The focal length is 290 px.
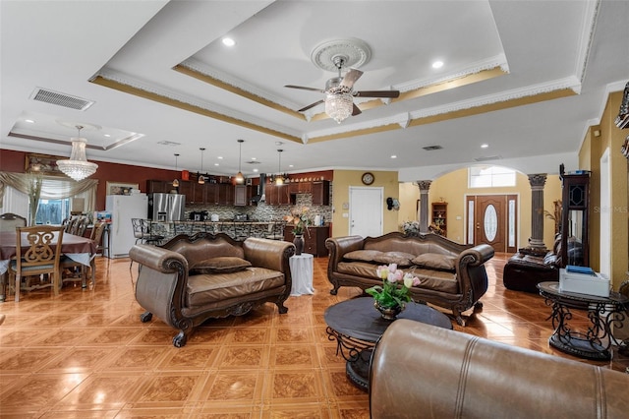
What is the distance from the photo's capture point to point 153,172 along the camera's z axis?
27.1 feet

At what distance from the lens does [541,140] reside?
16.3 feet

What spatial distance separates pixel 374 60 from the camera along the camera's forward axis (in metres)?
2.83

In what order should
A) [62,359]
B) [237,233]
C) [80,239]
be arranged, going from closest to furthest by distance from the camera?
[62,359] → [80,239] → [237,233]

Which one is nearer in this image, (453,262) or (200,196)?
(453,262)

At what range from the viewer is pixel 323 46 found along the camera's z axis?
2.59m

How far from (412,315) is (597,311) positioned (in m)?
1.62

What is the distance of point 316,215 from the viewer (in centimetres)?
852

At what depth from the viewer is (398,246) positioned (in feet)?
14.6

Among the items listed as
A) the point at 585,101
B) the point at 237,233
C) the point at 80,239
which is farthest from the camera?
the point at 237,233

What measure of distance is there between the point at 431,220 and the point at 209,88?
970 cm

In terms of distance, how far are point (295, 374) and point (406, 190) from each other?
369 inches

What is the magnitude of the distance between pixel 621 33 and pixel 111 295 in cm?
579

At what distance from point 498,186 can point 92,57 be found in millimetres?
10955

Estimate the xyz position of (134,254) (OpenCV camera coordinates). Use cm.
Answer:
(-187, 46, 304)

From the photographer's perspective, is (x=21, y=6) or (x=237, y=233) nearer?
(x=21, y=6)

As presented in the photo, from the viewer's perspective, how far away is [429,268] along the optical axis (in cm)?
370

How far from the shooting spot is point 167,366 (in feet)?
7.34

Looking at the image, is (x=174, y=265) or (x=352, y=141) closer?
(x=174, y=265)

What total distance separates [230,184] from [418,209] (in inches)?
273

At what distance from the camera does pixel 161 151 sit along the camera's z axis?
6.52 metres

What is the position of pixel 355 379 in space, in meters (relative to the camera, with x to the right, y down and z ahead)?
(0.28, 1.17, 2.02)

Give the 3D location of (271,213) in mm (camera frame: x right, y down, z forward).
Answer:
(-1422, 147, 9766)
